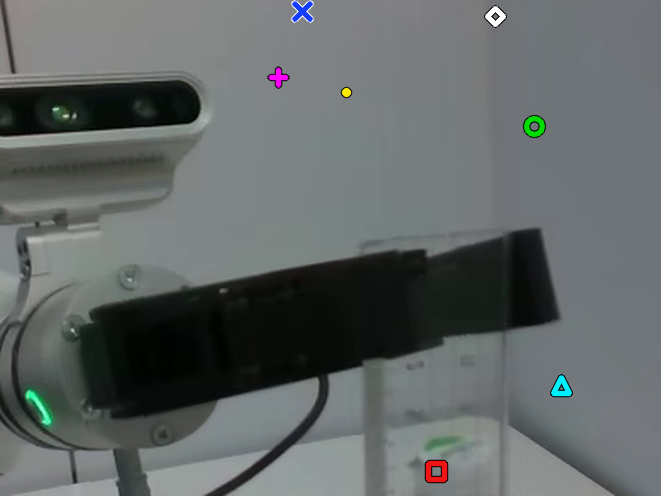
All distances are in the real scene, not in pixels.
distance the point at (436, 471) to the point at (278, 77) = 49.3 cm.
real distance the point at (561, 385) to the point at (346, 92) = 29.9 cm.
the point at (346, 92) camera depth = 85.3 cm.
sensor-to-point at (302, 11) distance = 82.8 cm.
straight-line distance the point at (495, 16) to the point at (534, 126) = 10.4 cm.
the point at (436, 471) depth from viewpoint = 40.1 cm.
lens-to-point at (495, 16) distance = 88.1 cm.
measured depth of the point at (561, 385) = 85.7 cm.
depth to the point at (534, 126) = 84.7 cm.
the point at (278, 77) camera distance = 83.2 cm.
